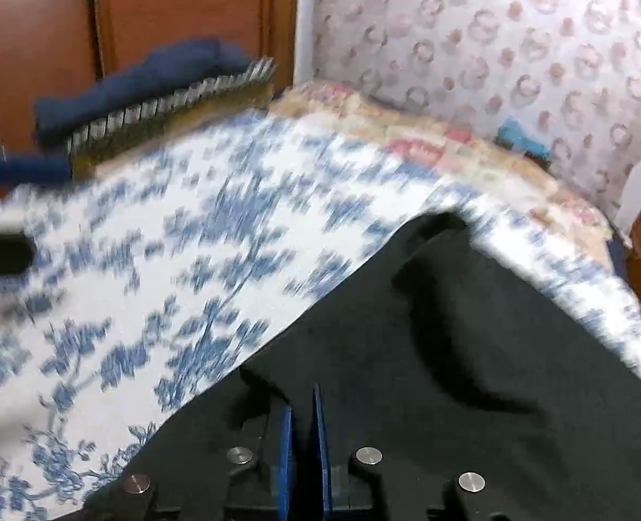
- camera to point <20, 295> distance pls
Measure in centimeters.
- 23.2 cm.
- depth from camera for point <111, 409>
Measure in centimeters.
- 17.6 cm.
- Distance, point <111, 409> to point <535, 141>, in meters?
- 2.037 m.
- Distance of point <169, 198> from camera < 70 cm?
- Yes.
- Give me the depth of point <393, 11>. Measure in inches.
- 61.5 in.
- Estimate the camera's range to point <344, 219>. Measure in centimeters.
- 34.3 cm.
